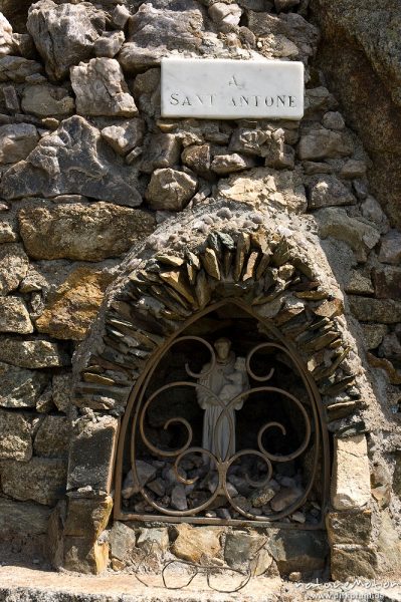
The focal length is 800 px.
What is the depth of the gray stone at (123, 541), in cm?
372.1
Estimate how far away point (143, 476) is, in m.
3.865
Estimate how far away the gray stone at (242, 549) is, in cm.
371.9
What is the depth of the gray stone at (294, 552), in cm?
370.3
